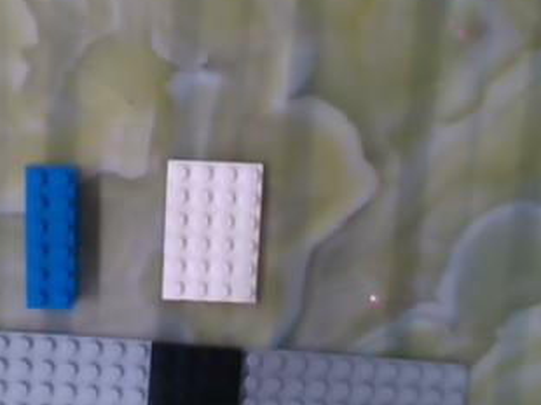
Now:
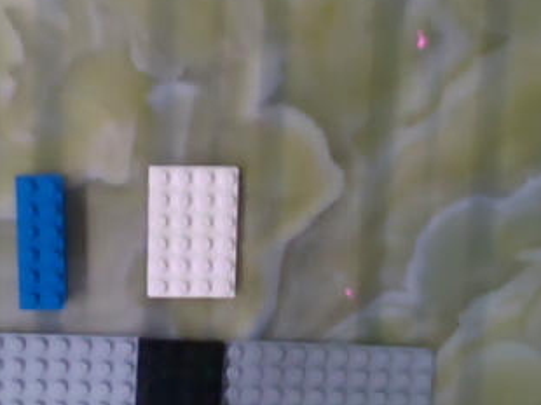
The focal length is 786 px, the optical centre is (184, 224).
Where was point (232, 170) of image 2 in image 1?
[256, 166]
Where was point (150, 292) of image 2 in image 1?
[166, 294]
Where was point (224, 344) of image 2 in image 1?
[242, 352]
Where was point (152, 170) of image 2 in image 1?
[171, 164]
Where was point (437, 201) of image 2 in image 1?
[476, 207]
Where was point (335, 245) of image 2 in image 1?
[365, 250]
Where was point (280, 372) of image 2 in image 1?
[301, 384]
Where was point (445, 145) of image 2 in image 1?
[488, 147]
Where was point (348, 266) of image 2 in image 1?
[377, 273]
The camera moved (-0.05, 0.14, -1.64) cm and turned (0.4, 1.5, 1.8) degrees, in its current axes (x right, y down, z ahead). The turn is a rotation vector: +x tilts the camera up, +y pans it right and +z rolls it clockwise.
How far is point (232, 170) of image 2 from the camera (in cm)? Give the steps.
In image 1: (256, 166)
Lens distortion: small
Without the rotation = (256, 166) rotated by (-0.4, -1.5, -1.8) degrees = (234, 170)
Disparity in x = 234 - 232 = 2 px, too small to triangulate
Depth: about 25.7 cm
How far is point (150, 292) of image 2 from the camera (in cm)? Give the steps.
In image 1: (166, 294)
Lens distortion: small
Without the rotation = (166, 294) rotated by (-0.4, -1.5, -1.8) degrees = (148, 300)
Disparity in y = 300 - 292 = 8 px, too small to triangulate
Depth: about 26.3 cm
